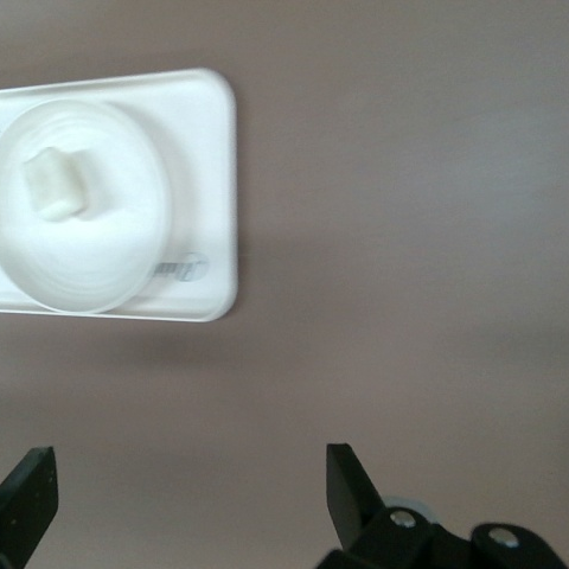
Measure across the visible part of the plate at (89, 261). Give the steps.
True span: about 19.9 cm
Edges: (76, 101), (76, 312)
Apparent span = 312 - 101 = 211 px
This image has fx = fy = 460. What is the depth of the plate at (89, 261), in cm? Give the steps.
Depth = focal length * true span / apparent span = 460 * 19.9 / 211 = 43.4 cm
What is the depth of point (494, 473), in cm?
38.6
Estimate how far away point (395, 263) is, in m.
0.38
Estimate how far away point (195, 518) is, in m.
0.47
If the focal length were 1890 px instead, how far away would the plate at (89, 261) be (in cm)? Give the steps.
Depth = focal length * true span / apparent span = 1890 * 19.9 / 211 = 178.3 cm
